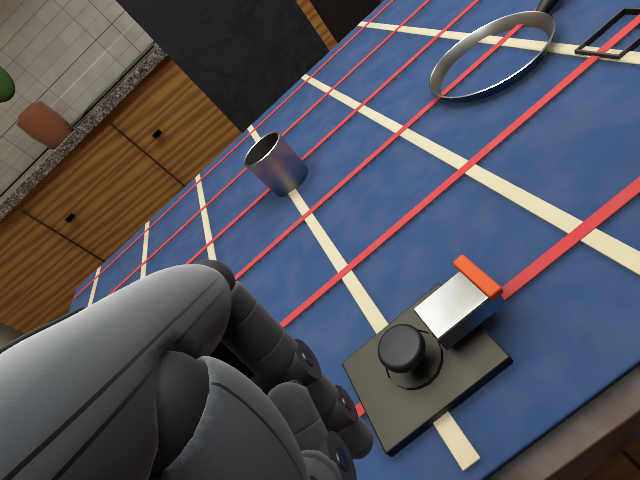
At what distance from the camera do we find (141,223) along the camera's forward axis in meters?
2.815

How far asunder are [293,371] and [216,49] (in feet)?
4.692

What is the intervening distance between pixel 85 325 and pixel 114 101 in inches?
105.79

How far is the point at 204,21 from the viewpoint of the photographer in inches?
51.21

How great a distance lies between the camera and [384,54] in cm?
81.3

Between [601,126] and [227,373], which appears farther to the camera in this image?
[601,126]

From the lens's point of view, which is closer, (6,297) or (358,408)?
(358,408)

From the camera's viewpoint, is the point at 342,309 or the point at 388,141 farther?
the point at 388,141

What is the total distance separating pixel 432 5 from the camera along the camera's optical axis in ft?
2.672

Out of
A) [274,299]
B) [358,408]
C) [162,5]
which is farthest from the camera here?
[162,5]

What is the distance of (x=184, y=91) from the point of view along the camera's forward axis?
249.1 cm

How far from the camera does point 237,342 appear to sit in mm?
137

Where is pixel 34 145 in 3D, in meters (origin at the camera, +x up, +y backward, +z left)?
(0.690, -2.936, 2.086)

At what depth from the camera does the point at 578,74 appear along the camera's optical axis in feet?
1.477

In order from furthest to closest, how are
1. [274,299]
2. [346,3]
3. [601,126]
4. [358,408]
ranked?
[346,3]
[274,299]
[601,126]
[358,408]

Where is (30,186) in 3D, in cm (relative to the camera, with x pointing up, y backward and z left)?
(32.4, -243.5, 175.4)

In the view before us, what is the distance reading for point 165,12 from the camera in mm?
1256

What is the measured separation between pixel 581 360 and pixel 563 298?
5.2 centimetres

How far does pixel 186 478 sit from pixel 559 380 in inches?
11.63

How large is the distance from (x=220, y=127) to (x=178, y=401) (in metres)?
2.775

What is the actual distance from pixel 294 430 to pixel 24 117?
2849mm

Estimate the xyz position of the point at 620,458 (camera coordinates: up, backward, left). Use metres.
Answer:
(-0.441, -0.811, -0.606)

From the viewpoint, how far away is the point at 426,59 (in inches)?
27.31
